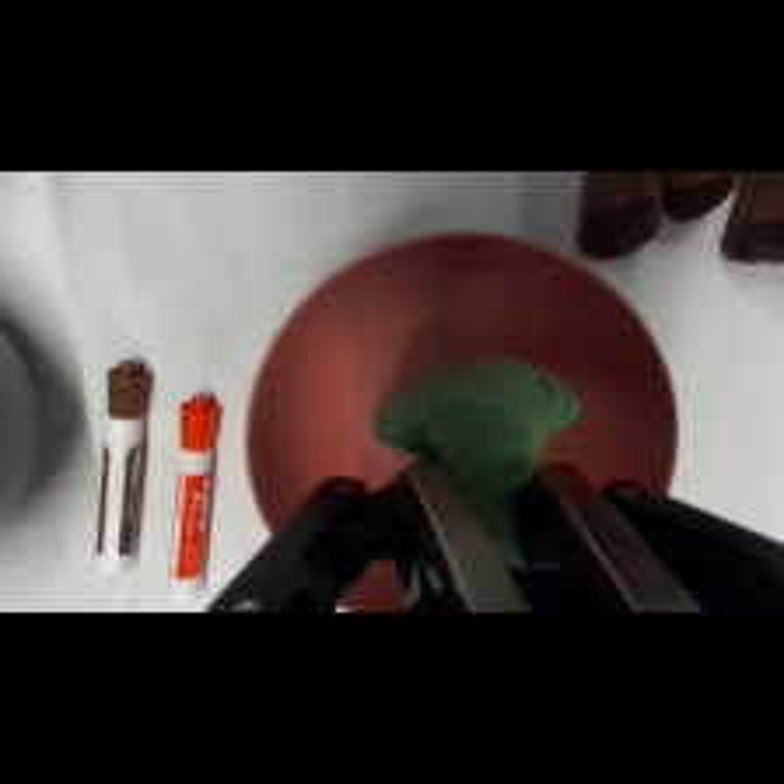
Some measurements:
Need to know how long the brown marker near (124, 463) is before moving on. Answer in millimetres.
It measures roughly 123 mm.

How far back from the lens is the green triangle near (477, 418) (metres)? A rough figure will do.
Around 0.13 m.

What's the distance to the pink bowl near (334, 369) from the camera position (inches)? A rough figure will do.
Roughly 8 in.

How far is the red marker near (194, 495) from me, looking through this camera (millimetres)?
Approximately 232 mm.

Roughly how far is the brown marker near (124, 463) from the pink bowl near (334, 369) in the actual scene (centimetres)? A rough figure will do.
That's roughly 13 cm.

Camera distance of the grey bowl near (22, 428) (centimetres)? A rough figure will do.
The depth is 21 cm.

